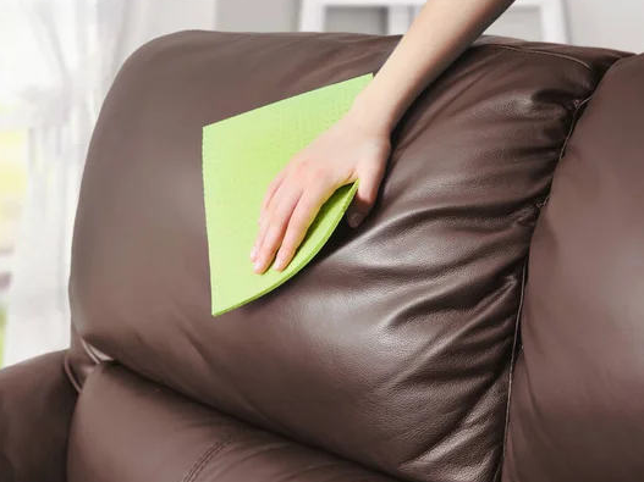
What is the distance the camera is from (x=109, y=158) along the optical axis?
1.10m

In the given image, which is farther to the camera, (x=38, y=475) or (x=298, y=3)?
(x=298, y=3)

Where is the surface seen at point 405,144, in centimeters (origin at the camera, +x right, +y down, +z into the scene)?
(8, -10, 84)

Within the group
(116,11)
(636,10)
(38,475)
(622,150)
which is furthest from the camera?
(636,10)

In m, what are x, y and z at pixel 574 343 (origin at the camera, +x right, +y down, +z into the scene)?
(0.21, 0.09, 0.69)

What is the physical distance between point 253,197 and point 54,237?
2.65 ft

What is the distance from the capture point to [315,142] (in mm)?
871

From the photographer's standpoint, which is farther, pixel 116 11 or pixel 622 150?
pixel 116 11

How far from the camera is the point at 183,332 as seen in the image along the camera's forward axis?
950 millimetres

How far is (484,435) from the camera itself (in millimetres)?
771

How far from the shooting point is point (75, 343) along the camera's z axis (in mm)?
1166

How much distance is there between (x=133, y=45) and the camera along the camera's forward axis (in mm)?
1607

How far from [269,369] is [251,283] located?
0.31ft

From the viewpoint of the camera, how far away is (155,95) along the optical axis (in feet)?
3.54

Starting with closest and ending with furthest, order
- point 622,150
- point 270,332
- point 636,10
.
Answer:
point 622,150
point 270,332
point 636,10

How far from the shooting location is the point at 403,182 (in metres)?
0.82

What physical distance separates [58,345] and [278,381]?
0.92 metres

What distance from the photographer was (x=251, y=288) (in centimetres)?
85

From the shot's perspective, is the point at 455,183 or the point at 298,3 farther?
the point at 298,3

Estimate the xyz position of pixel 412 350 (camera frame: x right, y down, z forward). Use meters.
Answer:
(0.09, 0.10, 0.78)

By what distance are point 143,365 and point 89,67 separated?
727 millimetres

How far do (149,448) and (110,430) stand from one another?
81 millimetres

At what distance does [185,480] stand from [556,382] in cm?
43
